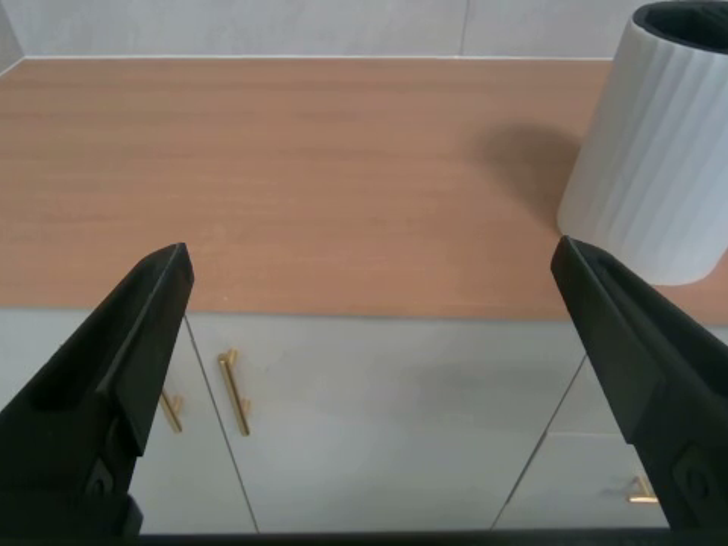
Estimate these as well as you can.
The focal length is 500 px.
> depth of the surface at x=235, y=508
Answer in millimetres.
The surface at x=235, y=508 lies at roughly 874 millimetres from the camera.
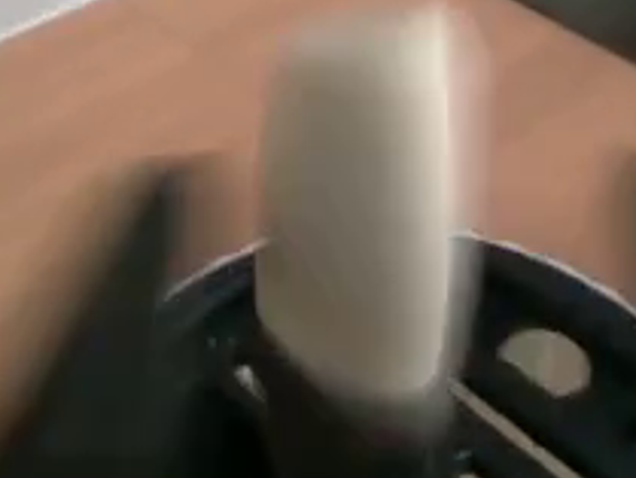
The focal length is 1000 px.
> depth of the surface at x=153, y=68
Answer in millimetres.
The surface at x=153, y=68 lies at roughly 610 millimetres from the camera.
